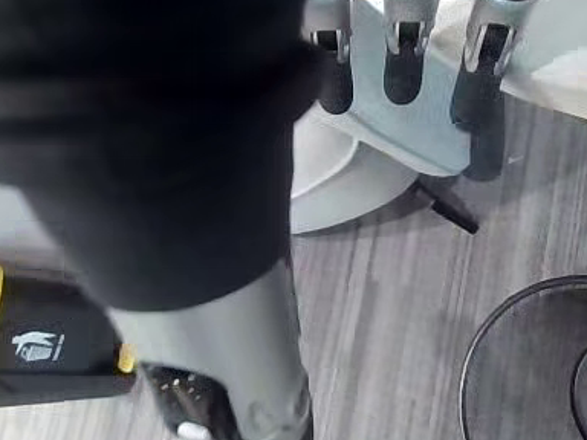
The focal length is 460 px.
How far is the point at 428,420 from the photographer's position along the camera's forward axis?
70.0cm

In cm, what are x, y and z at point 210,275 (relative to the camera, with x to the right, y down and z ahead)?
(-1.1, 0.8, 6.6)

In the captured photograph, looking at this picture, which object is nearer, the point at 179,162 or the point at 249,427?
the point at 179,162

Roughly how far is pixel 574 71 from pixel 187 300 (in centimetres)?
15.6

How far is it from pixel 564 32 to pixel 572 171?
0.582 meters

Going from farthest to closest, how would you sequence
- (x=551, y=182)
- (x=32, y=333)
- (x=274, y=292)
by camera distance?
1. (x=32, y=333)
2. (x=551, y=182)
3. (x=274, y=292)

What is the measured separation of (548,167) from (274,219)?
724 millimetres

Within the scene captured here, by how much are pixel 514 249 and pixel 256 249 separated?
2.296 feet

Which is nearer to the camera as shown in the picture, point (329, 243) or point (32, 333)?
point (329, 243)

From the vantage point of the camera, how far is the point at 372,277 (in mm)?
837

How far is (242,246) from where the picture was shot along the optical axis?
64mm

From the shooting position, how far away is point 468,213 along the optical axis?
0.738 meters

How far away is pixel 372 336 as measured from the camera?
80.5cm

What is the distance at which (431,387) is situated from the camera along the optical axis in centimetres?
70.9

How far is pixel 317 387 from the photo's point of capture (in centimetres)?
85.9

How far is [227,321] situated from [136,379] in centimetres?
136.8

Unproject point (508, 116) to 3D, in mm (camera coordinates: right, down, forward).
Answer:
(357, -173, 733)

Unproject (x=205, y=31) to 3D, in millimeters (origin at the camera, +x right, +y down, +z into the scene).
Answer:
(-8, -18, 45)

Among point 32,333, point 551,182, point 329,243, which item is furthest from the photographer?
point 32,333

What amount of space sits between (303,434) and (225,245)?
2.01 inches

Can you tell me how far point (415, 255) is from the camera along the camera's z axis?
2.582ft

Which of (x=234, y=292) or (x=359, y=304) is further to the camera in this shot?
(x=359, y=304)

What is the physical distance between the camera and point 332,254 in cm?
92.1
